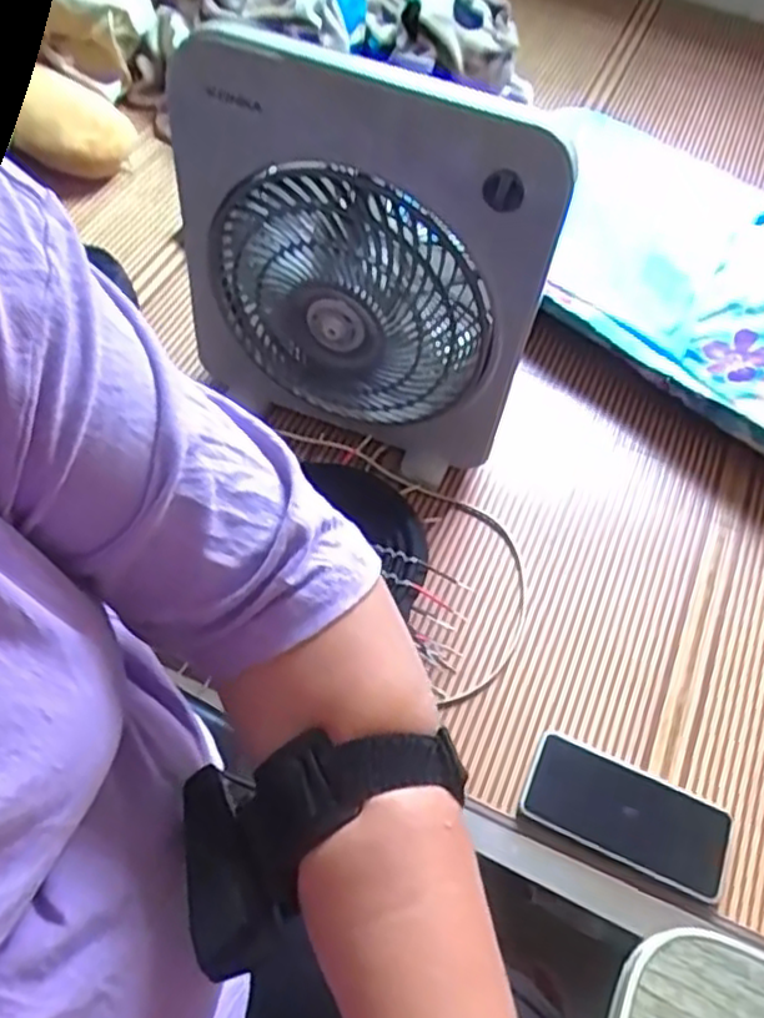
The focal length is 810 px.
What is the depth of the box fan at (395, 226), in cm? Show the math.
Edge pixels: (168, 84), (570, 206)
Actual span parallel to the image plane: about 36.8 cm
Span in the image = sqrt((570 - 168)^2 + (206 - 84)^2) = 420 px
Depth = focal length * actual span / span in the image = 810 * 36.8 / 420 = 71.0 cm
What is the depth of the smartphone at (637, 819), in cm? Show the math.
Edge pixels: (531, 769), (725, 863)
Actual span parallel to the image plane: about 17.6 cm
Span in the image = sqrt((725 - 531)^2 + (863 - 769)^2) = 216 px
Depth = focal length * actual span / span in the image = 810 * 17.6 / 216 = 66.0 cm
